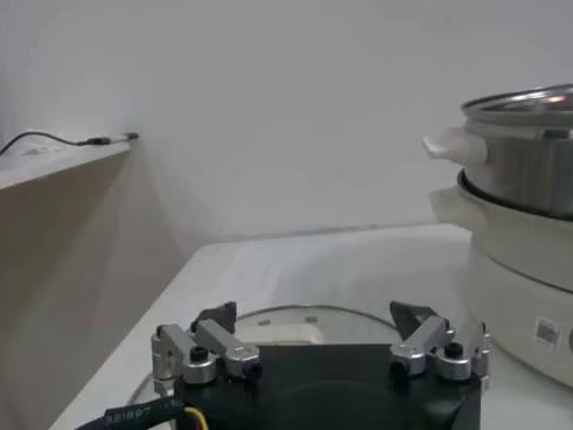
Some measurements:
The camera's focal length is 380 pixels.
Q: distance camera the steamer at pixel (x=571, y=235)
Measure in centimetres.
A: It's roughly 25.9 centimetres from the lens.
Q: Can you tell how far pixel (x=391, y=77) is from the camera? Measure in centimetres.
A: The depth is 61.4 centimetres.
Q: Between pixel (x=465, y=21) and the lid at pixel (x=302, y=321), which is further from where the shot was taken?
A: Pixel (x=465, y=21) lies farther out.
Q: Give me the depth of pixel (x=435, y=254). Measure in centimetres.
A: Close to 56.1 centimetres.
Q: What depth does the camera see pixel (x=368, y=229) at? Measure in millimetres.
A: About 686 millimetres.
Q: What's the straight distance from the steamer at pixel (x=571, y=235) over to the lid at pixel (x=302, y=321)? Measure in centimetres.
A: Straight line: 27.5 centimetres.
